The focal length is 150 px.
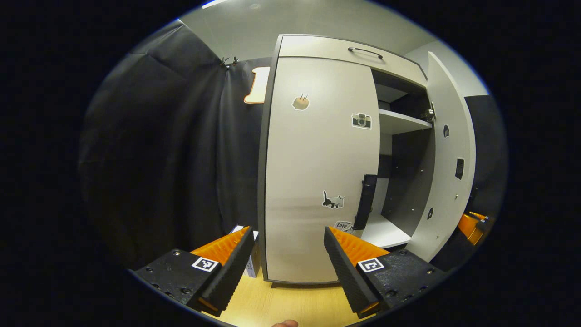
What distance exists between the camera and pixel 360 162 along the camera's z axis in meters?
0.29

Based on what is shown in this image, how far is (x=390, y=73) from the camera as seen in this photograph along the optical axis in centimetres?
28.2

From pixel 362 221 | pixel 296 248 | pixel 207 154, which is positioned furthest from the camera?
pixel 207 154

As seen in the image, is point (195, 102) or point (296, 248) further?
point (195, 102)

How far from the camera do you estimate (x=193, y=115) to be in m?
0.55

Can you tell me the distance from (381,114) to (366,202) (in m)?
0.27

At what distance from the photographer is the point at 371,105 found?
277 mm

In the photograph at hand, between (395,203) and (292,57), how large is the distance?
0.71 metres

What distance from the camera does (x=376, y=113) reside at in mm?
278

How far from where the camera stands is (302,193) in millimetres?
312

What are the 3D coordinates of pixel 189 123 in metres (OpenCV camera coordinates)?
(-0.470, -0.226, 0.534)

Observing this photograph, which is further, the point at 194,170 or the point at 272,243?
the point at 194,170

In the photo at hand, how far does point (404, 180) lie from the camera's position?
0.44m

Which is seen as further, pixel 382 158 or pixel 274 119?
pixel 382 158

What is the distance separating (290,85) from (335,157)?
8.50 inches

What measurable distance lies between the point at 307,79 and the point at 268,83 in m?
0.09

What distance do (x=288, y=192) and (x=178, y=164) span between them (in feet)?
1.72

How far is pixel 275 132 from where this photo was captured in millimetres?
302

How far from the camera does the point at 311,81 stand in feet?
0.94

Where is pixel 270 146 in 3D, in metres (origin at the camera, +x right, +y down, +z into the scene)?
(-0.042, -0.047, 0.306)

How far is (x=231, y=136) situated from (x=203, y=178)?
309mm

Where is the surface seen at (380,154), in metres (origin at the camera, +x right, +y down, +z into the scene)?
(0.389, -0.057, 0.537)

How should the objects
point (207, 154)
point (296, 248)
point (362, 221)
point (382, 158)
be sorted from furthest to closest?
1. point (207, 154)
2. point (382, 158)
3. point (296, 248)
4. point (362, 221)
